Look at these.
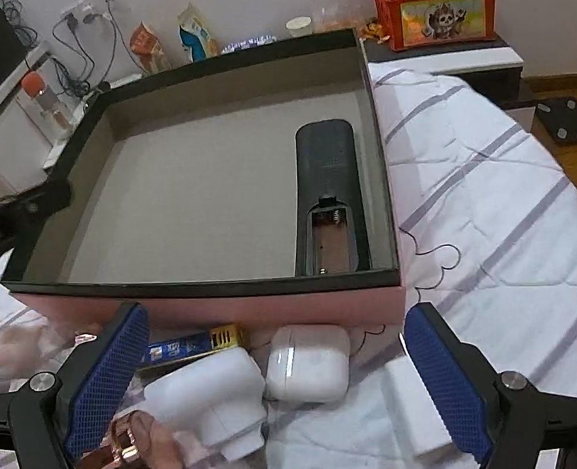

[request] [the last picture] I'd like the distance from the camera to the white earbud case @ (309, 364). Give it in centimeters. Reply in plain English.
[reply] In camera coordinates, the white earbud case @ (309, 364) has a depth of 17.6 cm.
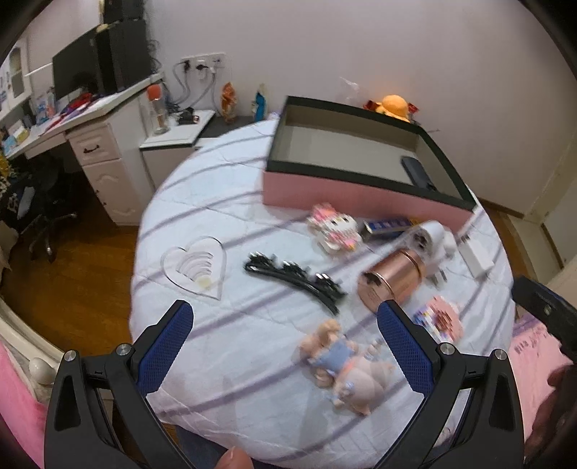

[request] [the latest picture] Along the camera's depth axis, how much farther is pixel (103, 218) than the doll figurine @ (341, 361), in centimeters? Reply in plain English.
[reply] Relative to the doll figurine @ (341, 361), pixel (103, 218) is further back by 99.3 cm.
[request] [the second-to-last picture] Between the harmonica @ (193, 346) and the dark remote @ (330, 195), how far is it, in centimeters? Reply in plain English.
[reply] The direct distance between the dark remote @ (330, 195) and the harmonica @ (193, 346) works out to 12.5 cm.
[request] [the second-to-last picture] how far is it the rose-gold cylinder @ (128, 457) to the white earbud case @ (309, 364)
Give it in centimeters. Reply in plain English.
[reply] The real-world distance between the rose-gold cylinder @ (128, 457) and the white earbud case @ (309, 364) is approximately 10.5 cm.
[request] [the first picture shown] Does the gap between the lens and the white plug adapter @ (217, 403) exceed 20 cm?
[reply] no
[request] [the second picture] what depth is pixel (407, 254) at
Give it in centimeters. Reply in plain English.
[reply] Measured from the camera, pixel (407, 254) is 17.8 cm away.
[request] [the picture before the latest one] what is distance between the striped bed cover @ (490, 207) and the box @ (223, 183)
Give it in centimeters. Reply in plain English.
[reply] The striped bed cover @ (490, 207) and the box @ (223, 183) are 19.9 cm apart.
